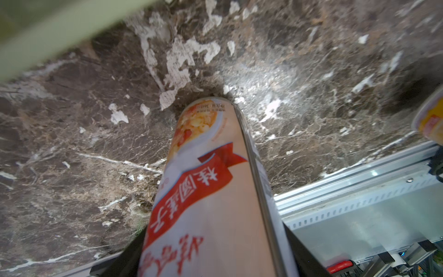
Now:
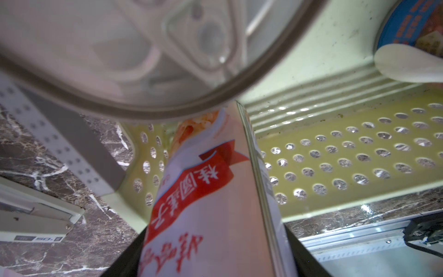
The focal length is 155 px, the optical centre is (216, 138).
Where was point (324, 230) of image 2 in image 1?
[324, 175]
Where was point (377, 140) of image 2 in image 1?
out of view
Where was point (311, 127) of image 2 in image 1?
out of view
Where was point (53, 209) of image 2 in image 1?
out of view
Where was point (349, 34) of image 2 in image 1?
out of view
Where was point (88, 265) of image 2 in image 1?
[32, 258]
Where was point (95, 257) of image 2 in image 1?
[33, 246]
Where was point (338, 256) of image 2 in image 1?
[346, 210]
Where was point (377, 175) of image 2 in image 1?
out of view
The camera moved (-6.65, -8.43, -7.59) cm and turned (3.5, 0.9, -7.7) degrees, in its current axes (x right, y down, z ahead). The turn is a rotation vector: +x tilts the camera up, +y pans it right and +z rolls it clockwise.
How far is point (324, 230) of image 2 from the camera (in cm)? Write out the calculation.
Same point in image 1: (324, 175)
Lens distortion: small, but non-square pixels can throw off triangulation
Depth by eye ≈ 30.2 cm
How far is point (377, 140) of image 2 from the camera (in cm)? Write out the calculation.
Same point in image 1: out of view, so can't triangulate
Depth by eye ≈ 13.5 cm
